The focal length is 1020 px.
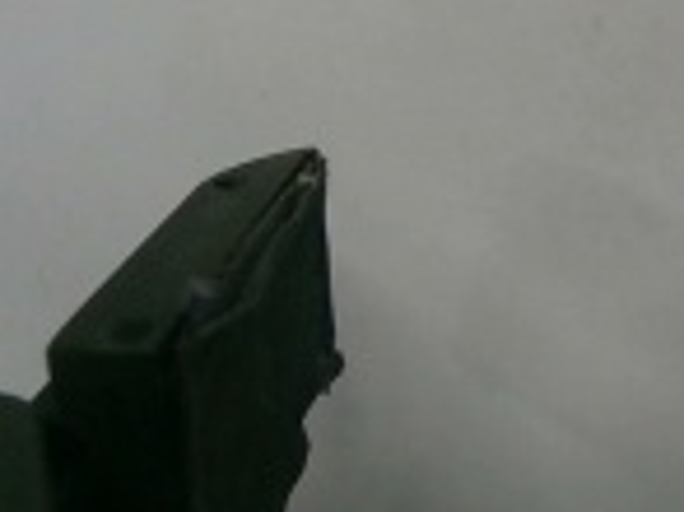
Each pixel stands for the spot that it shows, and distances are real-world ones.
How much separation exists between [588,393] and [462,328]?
0.059 feet

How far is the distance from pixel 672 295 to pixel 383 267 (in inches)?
1.46

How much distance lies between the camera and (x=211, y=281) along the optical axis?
0.08 meters

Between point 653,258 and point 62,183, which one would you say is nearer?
point 653,258

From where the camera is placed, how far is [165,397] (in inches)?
2.76

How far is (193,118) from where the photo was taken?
0.466 feet

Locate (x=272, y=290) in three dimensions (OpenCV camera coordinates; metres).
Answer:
(-0.005, 0.003, 0.083)

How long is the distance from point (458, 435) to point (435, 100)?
0.04 m

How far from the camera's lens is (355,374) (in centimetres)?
13.3

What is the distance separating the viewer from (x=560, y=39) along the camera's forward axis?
0.13m

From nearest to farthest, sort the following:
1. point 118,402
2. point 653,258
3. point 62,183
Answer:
point 118,402 < point 653,258 < point 62,183

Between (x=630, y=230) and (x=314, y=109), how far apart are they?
45mm

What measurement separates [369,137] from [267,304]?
0.188 feet

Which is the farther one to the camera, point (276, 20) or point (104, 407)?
point (276, 20)

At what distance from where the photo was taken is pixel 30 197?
147 millimetres

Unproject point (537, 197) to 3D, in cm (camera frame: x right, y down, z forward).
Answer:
(2.5, -0.7, 12.9)

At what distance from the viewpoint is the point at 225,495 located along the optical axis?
0.08 metres

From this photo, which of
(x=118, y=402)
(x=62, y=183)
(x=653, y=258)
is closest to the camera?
(x=118, y=402)

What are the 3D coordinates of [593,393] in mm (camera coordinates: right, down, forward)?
(31, 17, 125)

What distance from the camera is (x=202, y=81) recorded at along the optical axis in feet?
0.47

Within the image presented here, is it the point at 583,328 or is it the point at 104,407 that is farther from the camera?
the point at 583,328

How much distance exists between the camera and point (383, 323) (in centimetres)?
13.3
